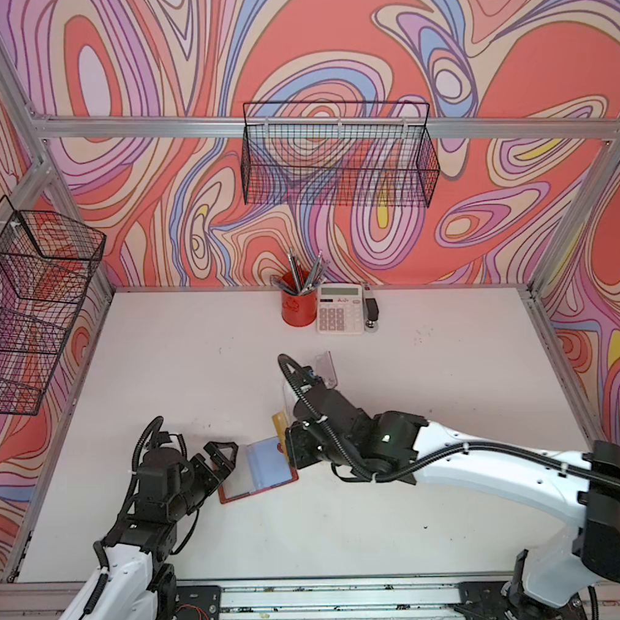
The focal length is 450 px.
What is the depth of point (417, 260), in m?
1.227
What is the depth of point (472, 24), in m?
0.825
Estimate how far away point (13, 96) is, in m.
0.853
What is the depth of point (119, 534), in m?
0.616
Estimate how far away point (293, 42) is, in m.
0.842
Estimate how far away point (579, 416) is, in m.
1.016
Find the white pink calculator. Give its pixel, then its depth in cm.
(340, 307), 117.6 cm
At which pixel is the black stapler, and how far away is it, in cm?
(372, 310), 112.9 cm
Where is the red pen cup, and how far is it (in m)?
(297, 310), 1.110 m
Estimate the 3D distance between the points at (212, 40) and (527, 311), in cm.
99.2
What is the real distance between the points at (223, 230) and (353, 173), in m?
0.352
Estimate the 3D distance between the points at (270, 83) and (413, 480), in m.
0.779
